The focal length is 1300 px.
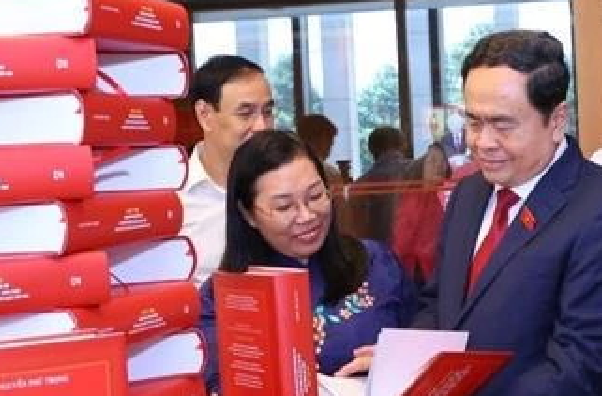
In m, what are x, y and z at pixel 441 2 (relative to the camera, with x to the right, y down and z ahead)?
(1.01, -1.40, 9.25)

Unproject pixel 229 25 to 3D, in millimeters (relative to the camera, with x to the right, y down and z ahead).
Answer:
(-547, -1329, 10033)

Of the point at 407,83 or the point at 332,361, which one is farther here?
the point at 407,83

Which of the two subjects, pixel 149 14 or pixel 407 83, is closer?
pixel 149 14

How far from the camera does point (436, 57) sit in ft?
30.8

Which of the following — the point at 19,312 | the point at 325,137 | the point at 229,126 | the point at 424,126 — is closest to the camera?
the point at 19,312

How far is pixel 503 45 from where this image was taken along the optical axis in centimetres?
235

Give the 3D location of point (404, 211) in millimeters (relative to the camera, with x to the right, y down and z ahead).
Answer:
(411, 52, 5146)

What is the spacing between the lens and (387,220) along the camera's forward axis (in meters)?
5.35

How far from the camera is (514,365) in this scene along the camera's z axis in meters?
2.27

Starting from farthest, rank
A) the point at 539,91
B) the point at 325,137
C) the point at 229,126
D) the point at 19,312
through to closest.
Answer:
the point at 325,137, the point at 229,126, the point at 539,91, the point at 19,312

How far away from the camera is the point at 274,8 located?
990 cm

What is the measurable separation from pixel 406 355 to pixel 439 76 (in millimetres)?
7428

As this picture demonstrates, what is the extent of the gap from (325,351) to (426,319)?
0.71ft

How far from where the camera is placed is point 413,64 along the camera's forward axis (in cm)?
944

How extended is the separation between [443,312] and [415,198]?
269 cm

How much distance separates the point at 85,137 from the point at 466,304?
1184 millimetres

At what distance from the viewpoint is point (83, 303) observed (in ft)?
4.25

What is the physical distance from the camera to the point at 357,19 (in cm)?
959

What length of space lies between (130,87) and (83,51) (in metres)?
0.22

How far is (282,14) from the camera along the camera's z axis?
990 cm

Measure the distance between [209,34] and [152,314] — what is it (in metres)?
8.57
